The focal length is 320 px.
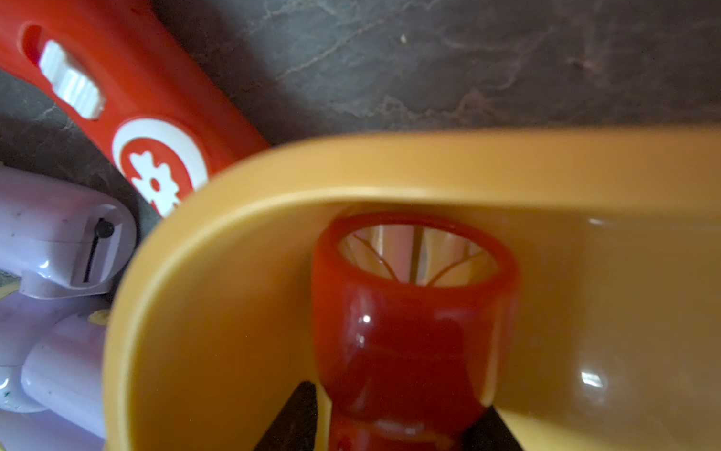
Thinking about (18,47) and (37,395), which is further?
(37,395)

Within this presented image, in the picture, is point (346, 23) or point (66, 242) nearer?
point (346, 23)

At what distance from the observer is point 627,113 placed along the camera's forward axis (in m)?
0.073

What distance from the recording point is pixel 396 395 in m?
0.061

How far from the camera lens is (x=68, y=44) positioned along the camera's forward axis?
84mm

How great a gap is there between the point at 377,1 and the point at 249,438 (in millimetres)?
114

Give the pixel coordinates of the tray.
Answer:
(376, 163)

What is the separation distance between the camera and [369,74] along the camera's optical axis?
95mm

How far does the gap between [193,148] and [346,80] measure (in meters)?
0.046

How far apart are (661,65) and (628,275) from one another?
4.6cm

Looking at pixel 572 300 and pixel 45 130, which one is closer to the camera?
pixel 572 300

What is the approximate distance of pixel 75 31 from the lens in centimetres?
8.4

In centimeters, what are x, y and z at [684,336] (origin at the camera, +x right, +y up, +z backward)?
(8.0, -2.5, -7.4)

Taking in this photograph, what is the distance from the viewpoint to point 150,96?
0.278 ft

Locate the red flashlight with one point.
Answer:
(406, 346)

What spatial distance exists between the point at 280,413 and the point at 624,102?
0.362 ft

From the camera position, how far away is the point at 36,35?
85 mm

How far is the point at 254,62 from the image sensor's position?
0.108m

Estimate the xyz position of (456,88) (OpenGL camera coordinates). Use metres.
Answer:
(0.027, 0.035, -0.086)
